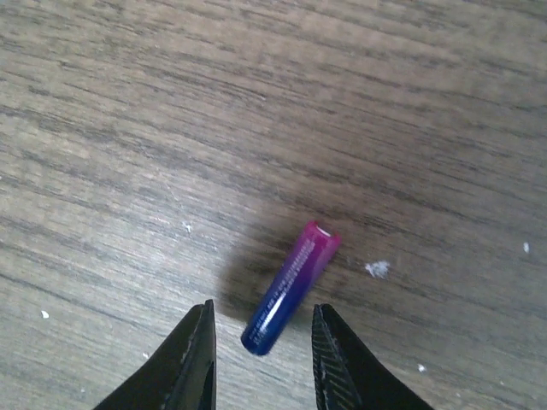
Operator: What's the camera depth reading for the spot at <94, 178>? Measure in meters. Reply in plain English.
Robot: Its depth is about 0.103 m.
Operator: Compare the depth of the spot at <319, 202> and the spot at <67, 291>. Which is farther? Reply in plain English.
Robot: My answer is the spot at <67, 291>.
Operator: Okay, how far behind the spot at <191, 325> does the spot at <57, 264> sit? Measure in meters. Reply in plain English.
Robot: 0.036 m more distance.
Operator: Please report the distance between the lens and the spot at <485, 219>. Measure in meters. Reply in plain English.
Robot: The camera is 0.089 m from the spot at <485, 219>.
